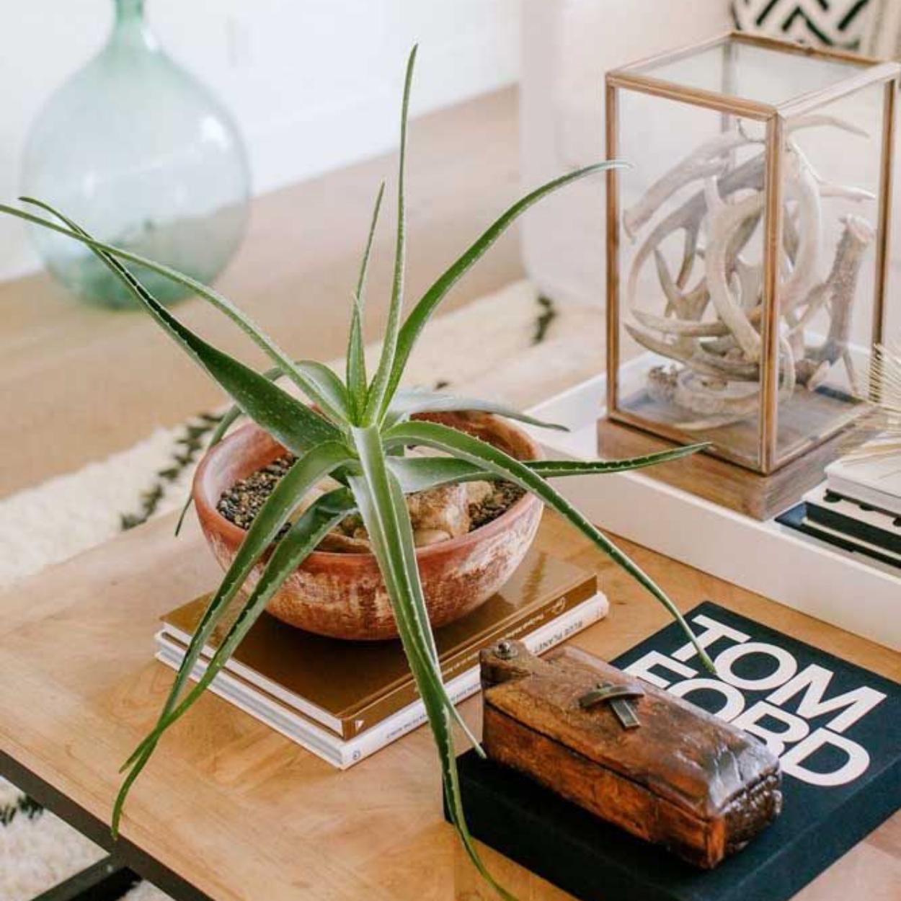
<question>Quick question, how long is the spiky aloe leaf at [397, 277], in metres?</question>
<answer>0.3 meters</answer>
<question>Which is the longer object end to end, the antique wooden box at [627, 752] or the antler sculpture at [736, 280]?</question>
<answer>The antler sculpture</answer>
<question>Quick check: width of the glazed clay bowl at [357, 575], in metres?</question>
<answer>0.3 meters</answer>
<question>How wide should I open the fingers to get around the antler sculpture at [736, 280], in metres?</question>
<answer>0.2 meters</answer>
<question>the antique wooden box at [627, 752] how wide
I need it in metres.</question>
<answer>0.1 meters</answer>
